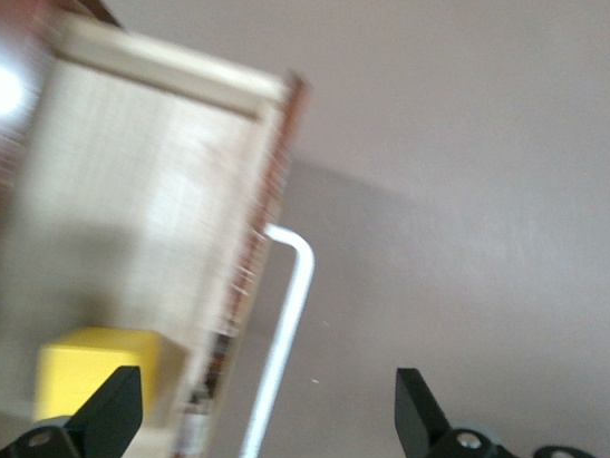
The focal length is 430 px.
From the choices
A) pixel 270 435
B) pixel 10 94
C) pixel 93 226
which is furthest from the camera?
pixel 270 435

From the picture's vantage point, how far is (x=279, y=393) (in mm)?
405

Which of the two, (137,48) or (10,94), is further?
(137,48)

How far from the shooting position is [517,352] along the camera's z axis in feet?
1.362

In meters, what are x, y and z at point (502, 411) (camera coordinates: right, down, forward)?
(0.188, 0.175, 0.414)

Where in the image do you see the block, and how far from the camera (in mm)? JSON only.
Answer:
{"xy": [92, 372], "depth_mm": 232}

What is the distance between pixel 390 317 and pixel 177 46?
32.5 centimetres

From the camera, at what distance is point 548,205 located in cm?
41.9

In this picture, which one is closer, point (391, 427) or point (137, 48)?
point (137, 48)

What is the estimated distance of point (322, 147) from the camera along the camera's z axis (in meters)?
0.409

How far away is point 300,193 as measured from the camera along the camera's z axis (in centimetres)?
40.8

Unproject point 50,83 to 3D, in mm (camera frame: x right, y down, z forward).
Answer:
(-161, -93, 268)

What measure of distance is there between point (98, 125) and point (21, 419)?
19.6 centimetres

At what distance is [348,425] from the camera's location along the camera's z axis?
1.337 feet

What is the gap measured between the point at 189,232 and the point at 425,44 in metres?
0.294

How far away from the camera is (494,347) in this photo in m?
0.414

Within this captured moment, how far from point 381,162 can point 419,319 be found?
15.3 centimetres

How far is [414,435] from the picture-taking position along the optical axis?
0.126 m

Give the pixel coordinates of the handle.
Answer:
(287, 322)
